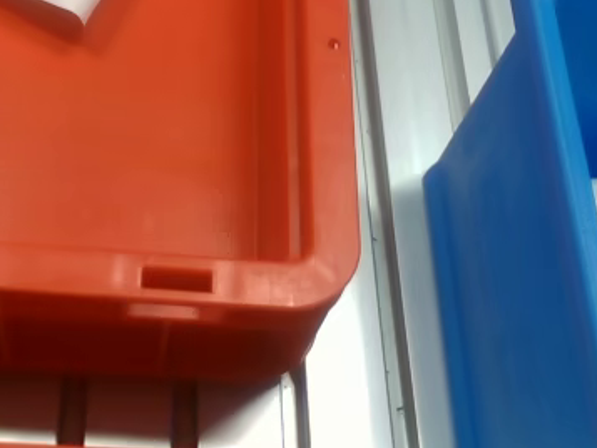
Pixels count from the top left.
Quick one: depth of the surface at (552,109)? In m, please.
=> 0.304 m
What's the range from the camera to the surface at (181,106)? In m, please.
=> 0.420 m
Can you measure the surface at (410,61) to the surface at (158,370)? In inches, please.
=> 7.4 in
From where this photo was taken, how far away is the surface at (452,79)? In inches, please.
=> 17.9 in
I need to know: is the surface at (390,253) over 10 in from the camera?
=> yep
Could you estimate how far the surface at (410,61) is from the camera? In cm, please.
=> 45.5 cm
